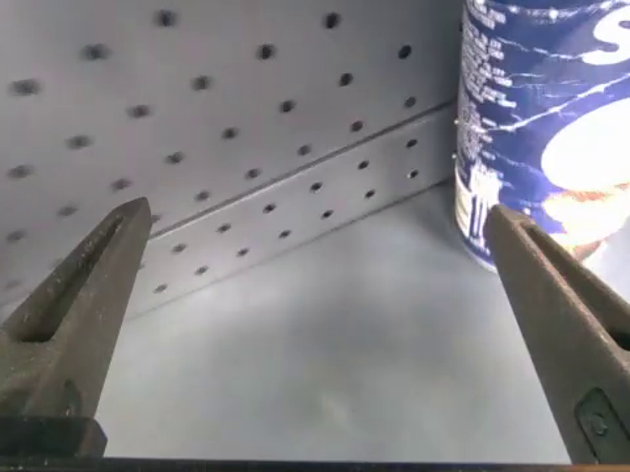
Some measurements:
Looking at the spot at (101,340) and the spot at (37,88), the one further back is the spot at (37,88).
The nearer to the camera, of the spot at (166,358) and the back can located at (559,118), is the back can located at (559,118).
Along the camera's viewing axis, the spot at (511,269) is 0.115 meters out.
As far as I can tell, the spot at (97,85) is 0.134 meters from the camera.
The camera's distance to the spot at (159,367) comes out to 0.209 meters.
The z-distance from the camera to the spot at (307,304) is 0.214 meters.
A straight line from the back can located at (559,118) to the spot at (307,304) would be 0.133 meters long.
